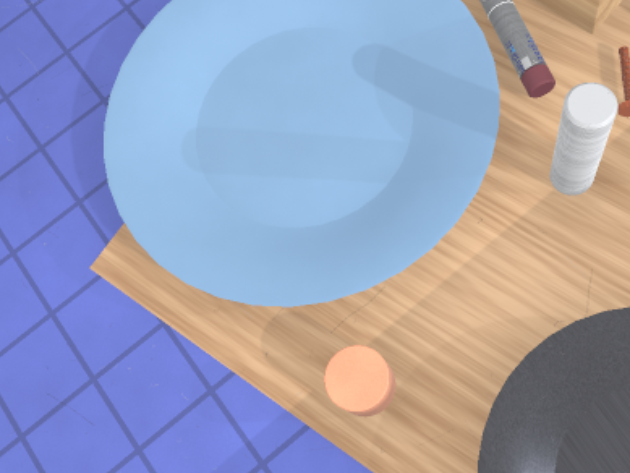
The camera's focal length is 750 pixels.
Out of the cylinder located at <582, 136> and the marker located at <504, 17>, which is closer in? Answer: the cylinder
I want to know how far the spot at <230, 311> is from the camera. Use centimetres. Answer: 37.7 centimetres
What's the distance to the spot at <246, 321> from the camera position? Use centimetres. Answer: 37.4 centimetres
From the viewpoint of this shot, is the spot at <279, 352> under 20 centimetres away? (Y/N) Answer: N
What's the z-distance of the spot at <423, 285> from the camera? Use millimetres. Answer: 360 millimetres
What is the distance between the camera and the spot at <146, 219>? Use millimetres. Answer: 384 millimetres
